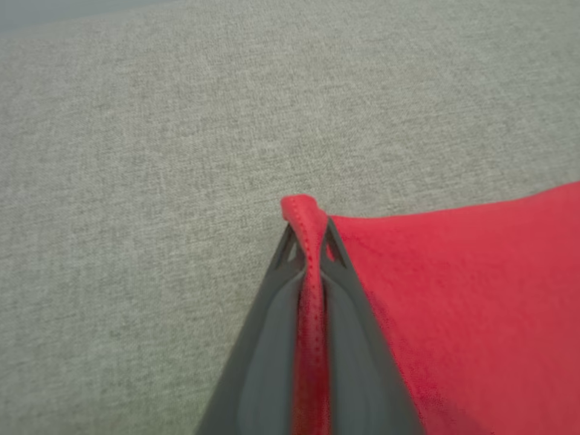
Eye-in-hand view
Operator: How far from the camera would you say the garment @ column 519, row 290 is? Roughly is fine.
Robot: Roughly 9 cm.
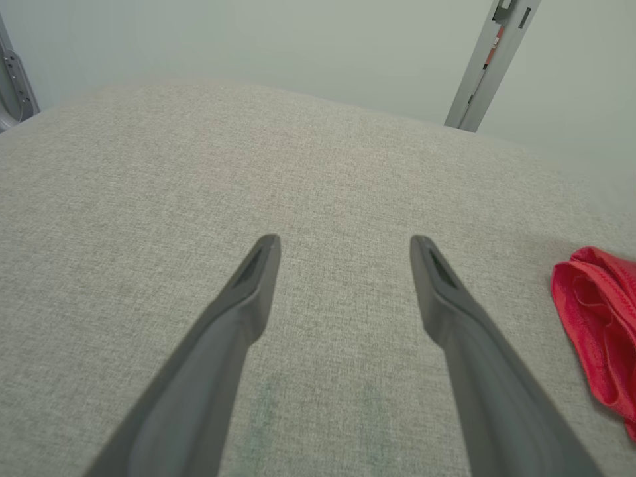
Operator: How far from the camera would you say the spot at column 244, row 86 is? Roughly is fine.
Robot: Roughly 40 cm.
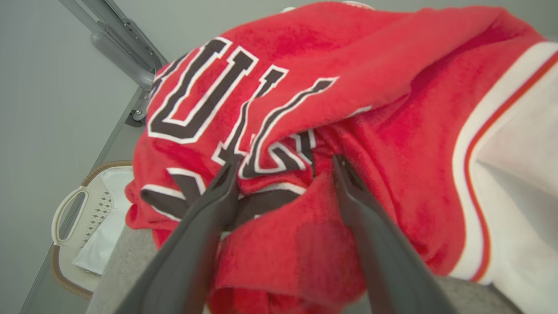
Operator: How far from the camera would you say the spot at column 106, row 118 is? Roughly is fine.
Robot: Roughly 56 cm.
